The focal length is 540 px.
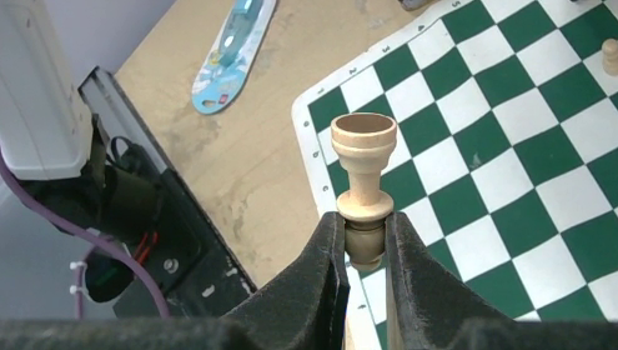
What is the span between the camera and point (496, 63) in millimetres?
417

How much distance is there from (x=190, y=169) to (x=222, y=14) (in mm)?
204

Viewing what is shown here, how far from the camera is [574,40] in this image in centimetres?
38.4

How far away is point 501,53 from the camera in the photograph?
0.42 meters

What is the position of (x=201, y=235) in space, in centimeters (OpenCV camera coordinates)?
(-10.0, 5.7, 53.2)

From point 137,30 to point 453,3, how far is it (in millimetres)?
475

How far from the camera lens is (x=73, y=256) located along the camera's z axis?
638 mm

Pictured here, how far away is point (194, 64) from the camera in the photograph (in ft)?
2.17

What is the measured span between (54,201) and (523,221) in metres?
0.37

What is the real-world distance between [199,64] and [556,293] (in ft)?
1.57

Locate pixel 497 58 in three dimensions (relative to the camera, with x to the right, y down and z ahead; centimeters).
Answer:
(15.1, -9.3, 41.7)

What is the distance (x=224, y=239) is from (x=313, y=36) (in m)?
0.22

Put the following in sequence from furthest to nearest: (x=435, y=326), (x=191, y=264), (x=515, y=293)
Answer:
(x=191, y=264)
(x=515, y=293)
(x=435, y=326)

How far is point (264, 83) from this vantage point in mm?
573

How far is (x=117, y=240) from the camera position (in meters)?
0.56

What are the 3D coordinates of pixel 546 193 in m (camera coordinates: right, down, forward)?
(0.163, 0.012, 0.355)

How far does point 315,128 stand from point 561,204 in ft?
0.77

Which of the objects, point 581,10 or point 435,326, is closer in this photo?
point 435,326

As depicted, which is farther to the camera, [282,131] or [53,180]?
[282,131]

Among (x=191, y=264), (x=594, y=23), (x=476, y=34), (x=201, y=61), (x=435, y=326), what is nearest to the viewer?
(x=435, y=326)

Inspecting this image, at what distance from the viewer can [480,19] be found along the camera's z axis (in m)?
0.44

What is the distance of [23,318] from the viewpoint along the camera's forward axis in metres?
0.65

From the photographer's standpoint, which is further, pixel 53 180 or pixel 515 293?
pixel 53 180
